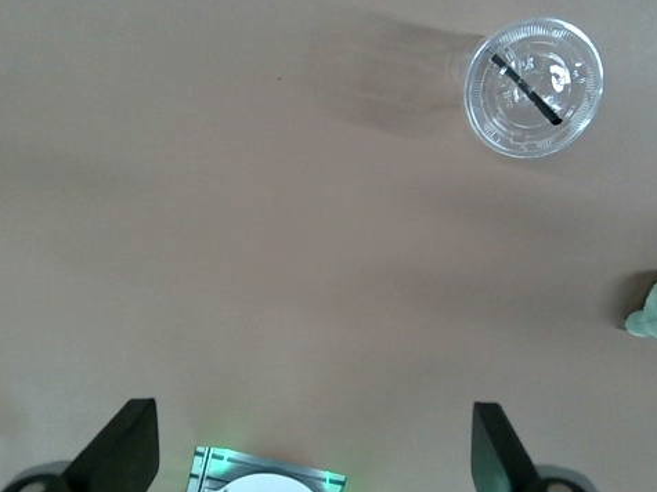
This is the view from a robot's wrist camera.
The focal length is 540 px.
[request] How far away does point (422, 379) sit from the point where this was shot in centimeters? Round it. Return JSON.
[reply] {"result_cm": 64}
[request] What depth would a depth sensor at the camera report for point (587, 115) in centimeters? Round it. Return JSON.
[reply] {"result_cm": 37}
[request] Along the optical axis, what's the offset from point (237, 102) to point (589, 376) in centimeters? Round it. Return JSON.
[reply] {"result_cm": 11}
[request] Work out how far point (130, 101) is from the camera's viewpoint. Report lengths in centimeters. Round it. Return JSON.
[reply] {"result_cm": 52}
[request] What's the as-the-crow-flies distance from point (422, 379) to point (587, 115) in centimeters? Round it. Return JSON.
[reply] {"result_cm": 38}
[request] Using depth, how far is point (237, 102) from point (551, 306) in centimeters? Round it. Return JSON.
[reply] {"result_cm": 40}
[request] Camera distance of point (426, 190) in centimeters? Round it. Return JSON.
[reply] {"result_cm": 54}
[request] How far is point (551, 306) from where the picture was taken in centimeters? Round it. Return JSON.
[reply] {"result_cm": 59}
